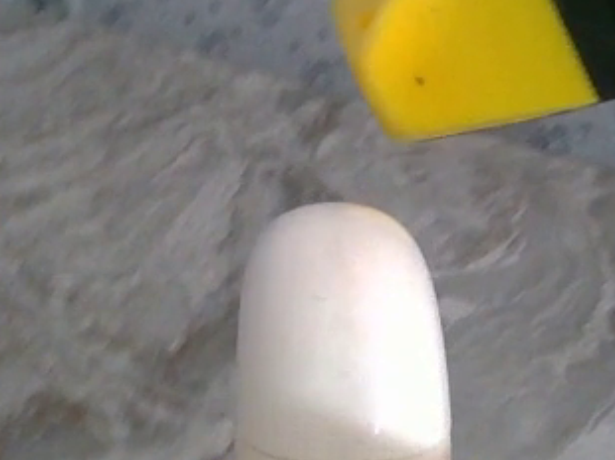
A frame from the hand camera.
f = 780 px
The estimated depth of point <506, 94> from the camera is 14.2cm.
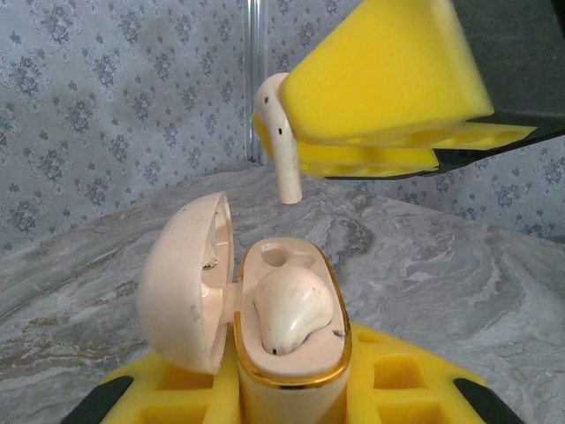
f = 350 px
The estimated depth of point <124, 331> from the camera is 37.2cm.
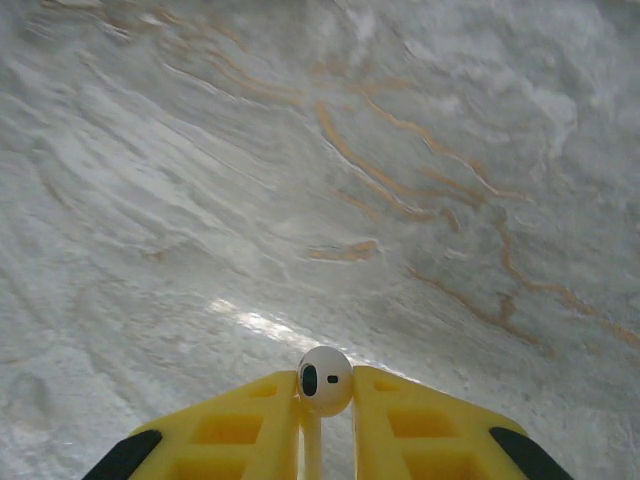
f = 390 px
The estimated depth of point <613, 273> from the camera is 10.6cm.
